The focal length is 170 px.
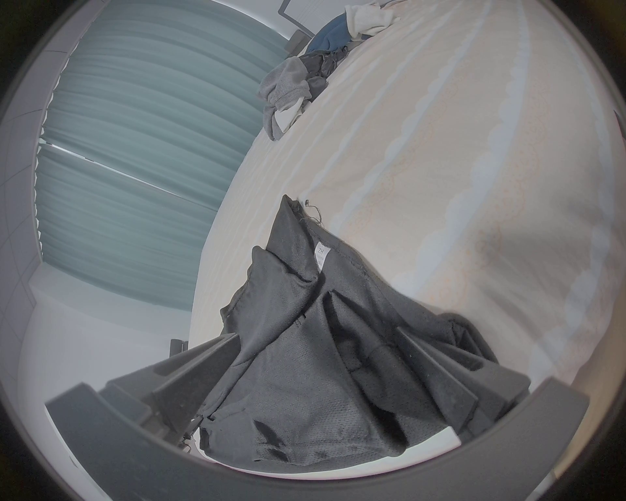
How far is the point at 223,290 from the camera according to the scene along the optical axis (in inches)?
14.61

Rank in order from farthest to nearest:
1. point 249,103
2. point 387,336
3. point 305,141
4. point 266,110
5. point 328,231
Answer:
point 249,103 → point 266,110 → point 305,141 → point 328,231 → point 387,336

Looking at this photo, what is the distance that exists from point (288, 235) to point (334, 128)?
0.165m

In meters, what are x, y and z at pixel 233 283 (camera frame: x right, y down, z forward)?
(-0.157, 0.065, 0.316)

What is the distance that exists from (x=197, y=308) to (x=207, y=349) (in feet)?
2.739

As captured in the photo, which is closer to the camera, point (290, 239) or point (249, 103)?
point (290, 239)

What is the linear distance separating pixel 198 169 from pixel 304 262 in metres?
1.636

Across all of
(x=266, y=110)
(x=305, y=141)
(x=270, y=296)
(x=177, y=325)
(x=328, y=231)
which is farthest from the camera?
(x=177, y=325)

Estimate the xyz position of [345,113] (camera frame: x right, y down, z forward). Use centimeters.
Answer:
(4.6, -19.1, 19.3)

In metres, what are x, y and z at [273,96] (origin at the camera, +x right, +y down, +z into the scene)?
(-0.090, -0.355, 0.299)

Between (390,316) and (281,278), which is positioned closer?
(390,316)

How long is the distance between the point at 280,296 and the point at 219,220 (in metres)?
0.923

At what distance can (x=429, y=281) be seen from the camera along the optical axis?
76mm

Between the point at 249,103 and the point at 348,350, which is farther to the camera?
the point at 249,103

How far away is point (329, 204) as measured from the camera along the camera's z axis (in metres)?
0.159

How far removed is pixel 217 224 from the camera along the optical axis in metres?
0.900

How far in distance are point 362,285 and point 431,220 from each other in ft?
0.189

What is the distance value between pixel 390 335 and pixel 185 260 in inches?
84.60

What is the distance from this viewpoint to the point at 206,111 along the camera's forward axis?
38.54 inches

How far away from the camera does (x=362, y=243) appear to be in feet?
0.386

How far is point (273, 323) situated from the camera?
0.150m

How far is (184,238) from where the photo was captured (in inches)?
59.36

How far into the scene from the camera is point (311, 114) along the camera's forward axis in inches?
11.17
